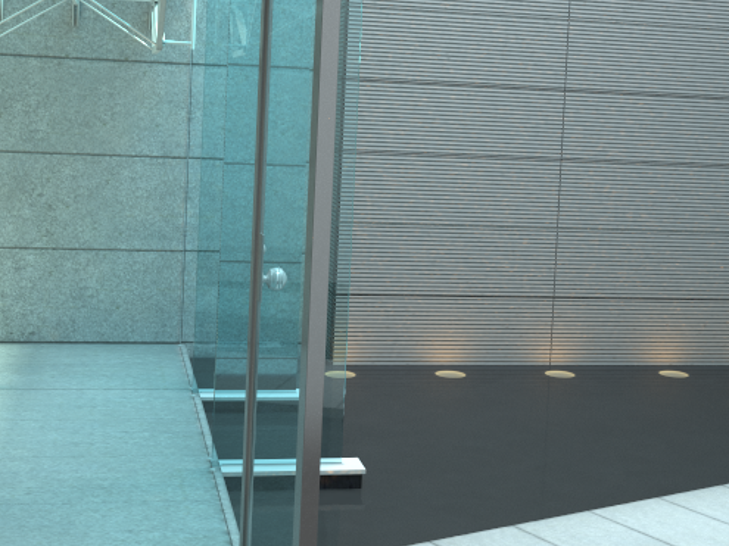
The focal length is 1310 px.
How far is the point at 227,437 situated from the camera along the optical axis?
3435 millimetres

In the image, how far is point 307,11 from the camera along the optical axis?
2191 millimetres

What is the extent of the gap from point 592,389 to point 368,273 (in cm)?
107

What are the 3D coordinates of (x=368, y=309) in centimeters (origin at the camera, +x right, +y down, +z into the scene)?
(2, 16, 570)

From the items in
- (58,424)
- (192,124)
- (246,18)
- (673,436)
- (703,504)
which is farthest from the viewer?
(192,124)

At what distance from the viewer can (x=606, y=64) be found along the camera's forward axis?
227 inches

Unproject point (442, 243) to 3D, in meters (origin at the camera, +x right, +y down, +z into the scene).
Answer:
(0.34, -0.13, 5.72)

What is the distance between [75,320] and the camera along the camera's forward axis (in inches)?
222

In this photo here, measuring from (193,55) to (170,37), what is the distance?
28 cm

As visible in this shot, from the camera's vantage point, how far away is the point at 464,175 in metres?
5.71

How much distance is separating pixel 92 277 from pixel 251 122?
274 cm

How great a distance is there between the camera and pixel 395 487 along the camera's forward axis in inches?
156

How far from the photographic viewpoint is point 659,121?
19.2 ft

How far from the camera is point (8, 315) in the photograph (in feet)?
18.3

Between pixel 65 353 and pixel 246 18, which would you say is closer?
pixel 246 18

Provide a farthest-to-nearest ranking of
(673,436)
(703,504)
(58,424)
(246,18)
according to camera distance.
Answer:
(673,436), (58,424), (703,504), (246,18)

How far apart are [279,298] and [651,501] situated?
67.3 inches

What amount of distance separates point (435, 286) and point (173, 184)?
1222 millimetres

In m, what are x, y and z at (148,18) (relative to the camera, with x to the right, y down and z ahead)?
(-0.92, -1.08, 5.52)

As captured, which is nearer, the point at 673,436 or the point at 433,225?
the point at 673,436

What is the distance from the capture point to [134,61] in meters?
5.54

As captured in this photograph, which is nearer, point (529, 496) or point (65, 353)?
point (529, 496)

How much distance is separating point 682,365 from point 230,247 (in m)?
3.16
